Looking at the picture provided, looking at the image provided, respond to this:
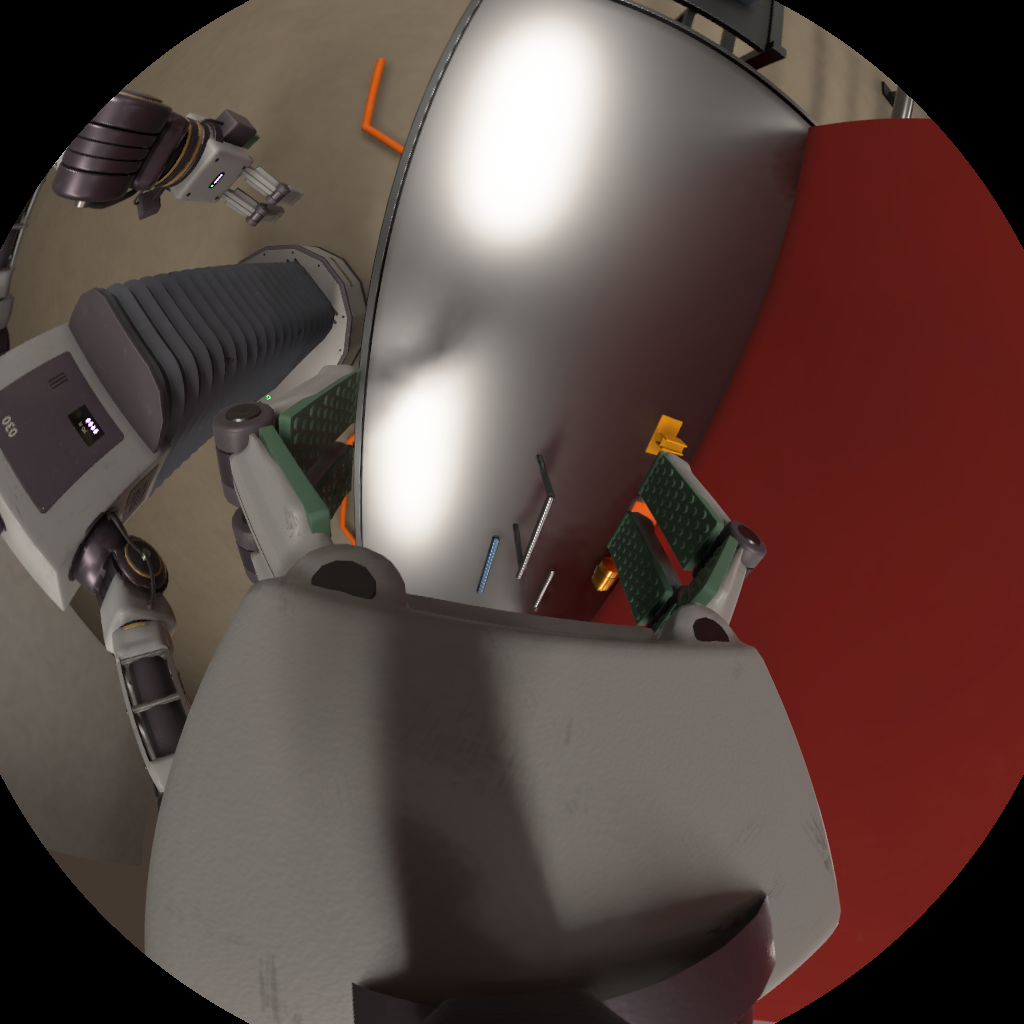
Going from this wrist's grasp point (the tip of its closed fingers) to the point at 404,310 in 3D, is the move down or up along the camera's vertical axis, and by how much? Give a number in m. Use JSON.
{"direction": "up", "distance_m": 0.277}

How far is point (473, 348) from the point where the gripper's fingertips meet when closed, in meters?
0.423

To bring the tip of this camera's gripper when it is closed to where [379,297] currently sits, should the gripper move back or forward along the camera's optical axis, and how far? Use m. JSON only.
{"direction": "forward", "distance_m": 0.285}

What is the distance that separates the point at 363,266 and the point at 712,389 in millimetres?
1208

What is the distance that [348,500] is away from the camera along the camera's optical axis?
1.585 m

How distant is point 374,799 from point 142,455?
0.621 meters

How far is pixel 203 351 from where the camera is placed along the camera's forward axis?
1.180ft

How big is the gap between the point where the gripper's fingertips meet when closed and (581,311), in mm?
447

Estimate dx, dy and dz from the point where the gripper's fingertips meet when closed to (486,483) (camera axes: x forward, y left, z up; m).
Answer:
(0.504, 0.043, 0.035)

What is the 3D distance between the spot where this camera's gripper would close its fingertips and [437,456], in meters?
0.483

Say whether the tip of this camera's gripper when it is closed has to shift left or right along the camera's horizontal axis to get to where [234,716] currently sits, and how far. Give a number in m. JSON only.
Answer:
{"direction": "left", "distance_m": 0.020}

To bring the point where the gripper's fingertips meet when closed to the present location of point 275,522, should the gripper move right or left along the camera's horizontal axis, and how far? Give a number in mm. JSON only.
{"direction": "left", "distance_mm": 34}

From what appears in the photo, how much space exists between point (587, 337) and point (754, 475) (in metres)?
0.350

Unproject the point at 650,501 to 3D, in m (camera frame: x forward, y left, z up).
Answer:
(0.126, -0.053, 0.004)

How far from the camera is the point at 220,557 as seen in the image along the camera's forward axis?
1738 millimetres

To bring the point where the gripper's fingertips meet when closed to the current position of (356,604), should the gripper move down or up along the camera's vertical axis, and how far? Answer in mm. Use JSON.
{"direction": "down", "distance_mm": 27}

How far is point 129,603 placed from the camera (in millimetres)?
219

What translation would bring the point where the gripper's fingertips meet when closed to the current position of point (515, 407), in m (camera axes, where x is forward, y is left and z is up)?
(0.418, -0.010, 0.153)

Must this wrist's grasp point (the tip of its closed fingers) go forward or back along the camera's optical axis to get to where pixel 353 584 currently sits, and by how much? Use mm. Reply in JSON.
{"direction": "back", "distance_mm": 90}

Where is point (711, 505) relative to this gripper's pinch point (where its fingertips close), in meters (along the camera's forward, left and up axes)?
(-0.030, -0.068, -0.015)
